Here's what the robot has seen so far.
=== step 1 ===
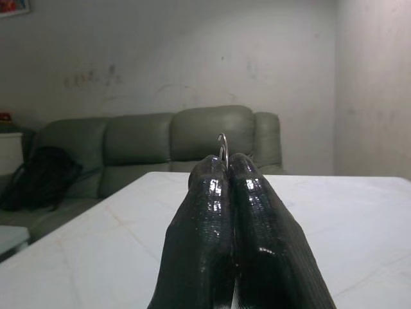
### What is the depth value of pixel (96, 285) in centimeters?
34.1 cm.

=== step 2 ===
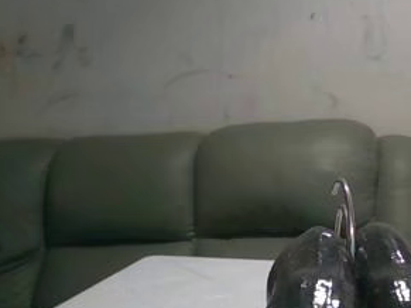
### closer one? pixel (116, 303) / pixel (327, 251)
Pixel (327, 251).

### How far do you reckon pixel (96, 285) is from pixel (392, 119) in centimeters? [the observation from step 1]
110.0 cm.

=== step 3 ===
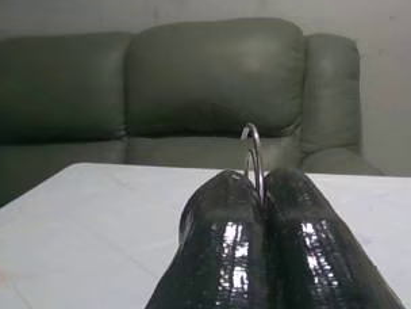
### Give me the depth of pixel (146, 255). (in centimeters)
56.7 cm.

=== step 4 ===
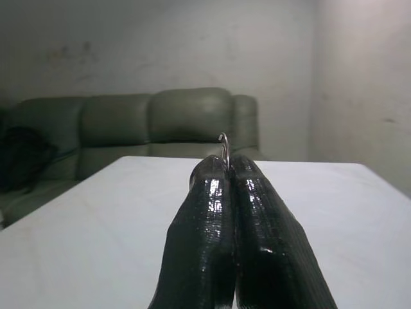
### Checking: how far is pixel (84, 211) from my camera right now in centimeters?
53.1 cm.

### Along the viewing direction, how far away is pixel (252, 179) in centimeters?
7.7 cm.

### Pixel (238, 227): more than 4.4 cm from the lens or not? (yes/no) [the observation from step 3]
Yes.

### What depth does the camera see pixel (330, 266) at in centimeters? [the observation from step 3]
6.8 cm.

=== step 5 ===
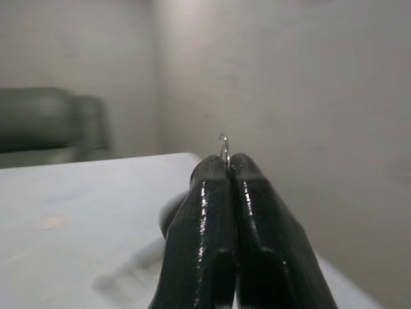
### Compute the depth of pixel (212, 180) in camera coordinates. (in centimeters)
7.3 cm.

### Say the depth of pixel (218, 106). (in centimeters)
91.9 cm.

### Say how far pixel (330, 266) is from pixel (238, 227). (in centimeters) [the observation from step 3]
1.4 cm.

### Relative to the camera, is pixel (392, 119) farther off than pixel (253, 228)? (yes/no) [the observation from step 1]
Yes.

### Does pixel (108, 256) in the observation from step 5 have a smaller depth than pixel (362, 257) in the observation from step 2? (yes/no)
No.

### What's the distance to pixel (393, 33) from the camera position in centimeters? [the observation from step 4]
81.9 cm.

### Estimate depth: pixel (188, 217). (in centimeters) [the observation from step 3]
8.9 cm.

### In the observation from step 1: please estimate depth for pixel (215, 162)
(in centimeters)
9.1 cm.

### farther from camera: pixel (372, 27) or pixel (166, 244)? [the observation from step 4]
Pixel (372, 27).

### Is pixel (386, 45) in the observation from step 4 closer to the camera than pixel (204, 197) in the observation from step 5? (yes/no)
No.

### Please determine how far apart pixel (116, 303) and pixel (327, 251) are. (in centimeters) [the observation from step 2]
69.3 cm.

